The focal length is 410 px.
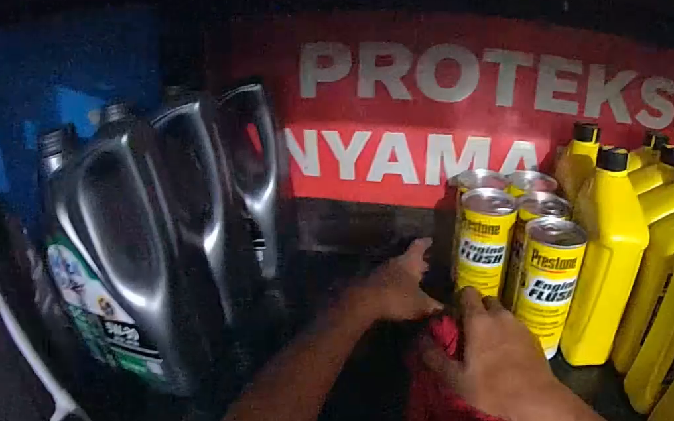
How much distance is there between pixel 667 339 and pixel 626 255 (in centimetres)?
9.4

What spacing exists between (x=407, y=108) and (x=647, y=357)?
1.433ft

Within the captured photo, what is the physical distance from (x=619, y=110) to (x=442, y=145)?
0.27 meters

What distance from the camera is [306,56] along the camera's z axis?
56.4 cm

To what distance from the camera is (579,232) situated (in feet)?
1.19

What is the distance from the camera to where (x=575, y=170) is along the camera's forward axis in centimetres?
41.5

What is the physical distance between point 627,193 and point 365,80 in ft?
1.22

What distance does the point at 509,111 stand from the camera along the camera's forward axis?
52.4 centimetres

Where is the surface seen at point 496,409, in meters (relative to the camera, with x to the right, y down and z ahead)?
(0.126, 0.169, 0.294)

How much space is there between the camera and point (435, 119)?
55.1 cm

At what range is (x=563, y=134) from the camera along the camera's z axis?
0.52 m

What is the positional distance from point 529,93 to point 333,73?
27.7 cm

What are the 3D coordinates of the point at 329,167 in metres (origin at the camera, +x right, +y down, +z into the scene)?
(-0.012, -0.065, 0.615)

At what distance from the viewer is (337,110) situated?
22.71 inches

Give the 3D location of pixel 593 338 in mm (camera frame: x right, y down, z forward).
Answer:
(265, 137, 353)

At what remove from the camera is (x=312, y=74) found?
56.7 centimetres

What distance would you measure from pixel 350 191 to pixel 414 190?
9.7cm

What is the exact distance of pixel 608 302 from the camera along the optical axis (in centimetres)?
33.6
